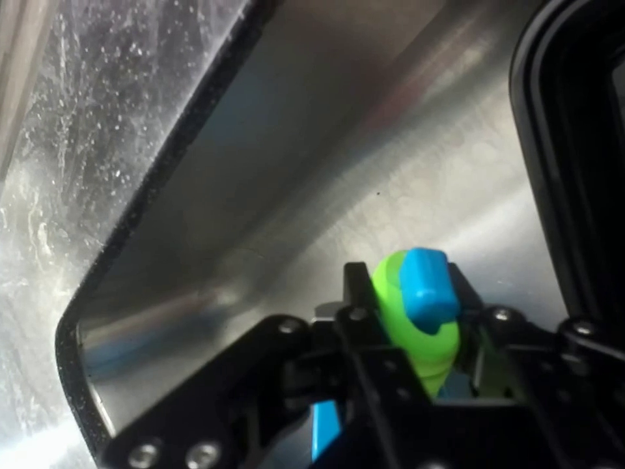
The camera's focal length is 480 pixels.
What's the distance to pixel (x=471, y=151) from the camera position?
A: 0.229 m
B: 0.454 m
A: 0.229 m
Compute the depth of pixel (x=243, y=28) in camera coordinates.
A: 0.128 m
B: 0.028 m
C: 0.276 m
D: 0.060 m
A: 0.128 m
How much distance separates the camera from pixel (x=560, y=255)?
A: 0.092 m
B: 0.326 m
C: 0.173 m
C: 0.173 m
I want to know how far pixel (x=48, y=393) is from the camera.
A: 0.549 m
B: 0.292 m
B: 0.292 m
From this vantage point, how far off is pixel (x=28, y=114)?
A: 0.225 m
B: 0.320 m
A: 0.225 m
Length of the straight line joining pixel (x=471, y=151) and pixel (x=560, y=255)?
A: 0.426 m
B: 0.239 m
C: 0.134 m
D: 0.075 m
D: 0.075 m
